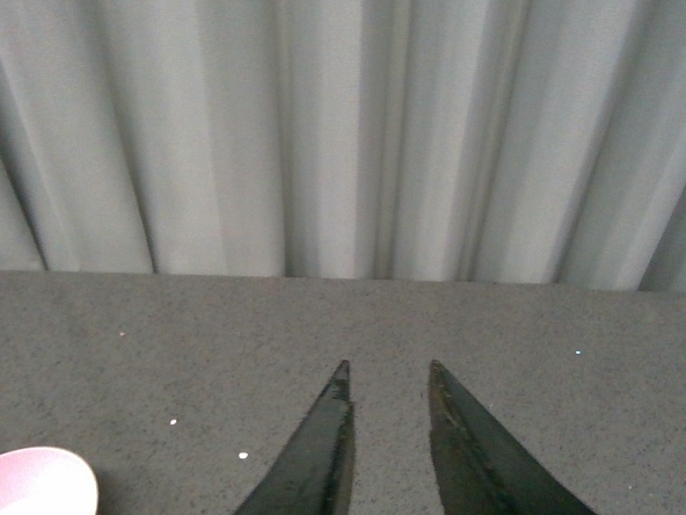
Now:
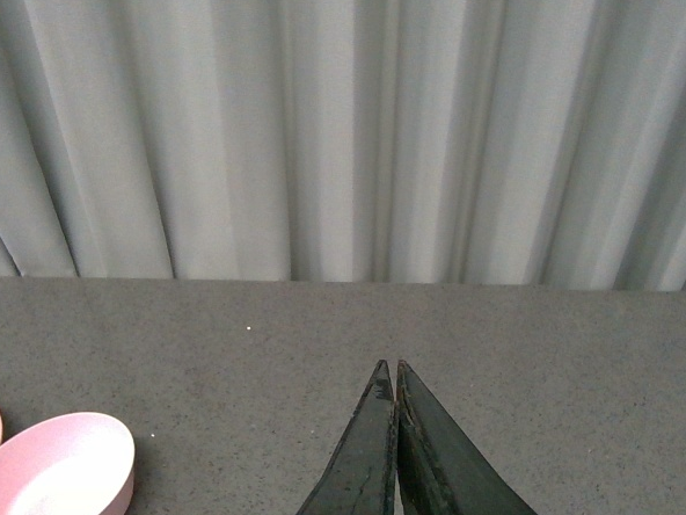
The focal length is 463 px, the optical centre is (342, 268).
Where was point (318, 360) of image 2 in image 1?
[316, 373]
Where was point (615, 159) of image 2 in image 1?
[653, 147]
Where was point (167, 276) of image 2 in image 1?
[146, 271]
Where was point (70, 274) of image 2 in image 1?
[36, 267]
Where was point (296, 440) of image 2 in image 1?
hidden
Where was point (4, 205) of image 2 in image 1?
out of view
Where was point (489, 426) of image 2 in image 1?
hidden
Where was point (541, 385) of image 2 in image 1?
[570, 405]
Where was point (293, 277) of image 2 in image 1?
[288, 273]
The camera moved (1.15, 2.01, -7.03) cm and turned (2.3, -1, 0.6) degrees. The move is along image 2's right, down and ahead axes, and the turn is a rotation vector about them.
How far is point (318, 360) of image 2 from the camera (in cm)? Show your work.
Match in image 1: (316, 373)
Lens distortion: small
Corrected for the turn = (316, 373) rotated by (-2.3, 1, -0.6) degrees = (325, 393)
Parallax in y = 393 - 360 = 33 px
Pixels from centre = 393 - 268 = 125 px
Depth = (focal length · move down - pixels from centre · move ahead) / parallax = (463 · 2.01 - 125 · (-7.03)) / 33 = (930.63 - (-878.75)) / 33 = 1809.38 / 33 = 54.8 cm
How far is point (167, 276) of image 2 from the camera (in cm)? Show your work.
Match in image 1: (146, 271)
Lens distortion: small
Corrected for the turn = (146, 271) rotated by (-2.3, 1, -0.6) degrees = (155, 292)
Parallax in y = 292 - 276 = 16 px
Pixels from centre = 292 - 268 = 24 px
Depth = (focal length · move down - pixels from centre · move ahead) / parallax = (463 · 2.01 - 24 · (-7.03)) / 16 = (930.63 - (-168.72)) / 16 = 1099.35 / 16 = 68.7 cm
